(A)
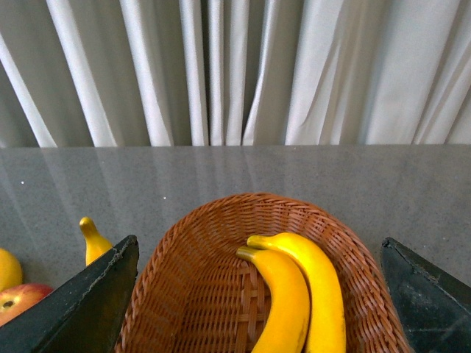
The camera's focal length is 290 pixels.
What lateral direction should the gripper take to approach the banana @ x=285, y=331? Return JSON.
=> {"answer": "right"}
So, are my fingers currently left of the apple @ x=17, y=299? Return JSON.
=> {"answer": false}
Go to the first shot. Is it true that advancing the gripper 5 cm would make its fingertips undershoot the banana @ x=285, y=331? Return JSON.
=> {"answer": true}
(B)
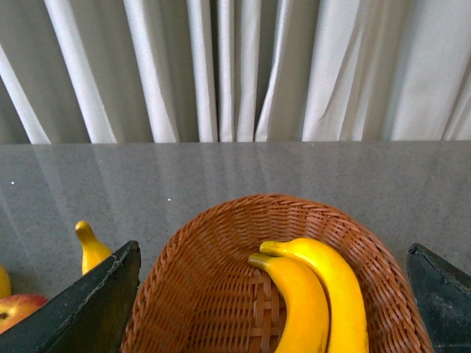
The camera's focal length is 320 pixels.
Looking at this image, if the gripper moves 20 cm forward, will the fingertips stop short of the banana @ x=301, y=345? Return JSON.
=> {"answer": false}
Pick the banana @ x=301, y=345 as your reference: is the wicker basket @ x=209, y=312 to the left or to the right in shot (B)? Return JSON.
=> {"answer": "left"}
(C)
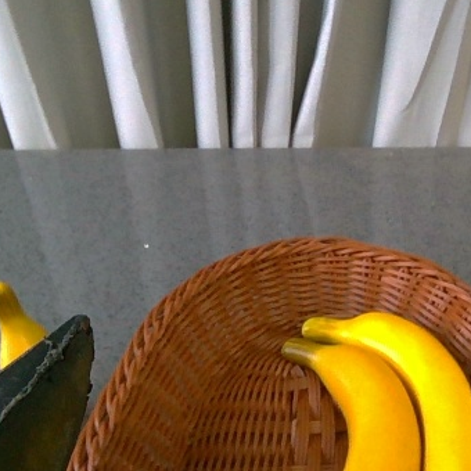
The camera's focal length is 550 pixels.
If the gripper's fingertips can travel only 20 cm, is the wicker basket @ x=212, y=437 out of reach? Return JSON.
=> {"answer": true}
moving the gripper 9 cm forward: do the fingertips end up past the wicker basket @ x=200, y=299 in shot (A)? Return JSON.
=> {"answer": false}
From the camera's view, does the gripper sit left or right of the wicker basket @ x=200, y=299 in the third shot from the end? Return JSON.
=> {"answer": "right"}
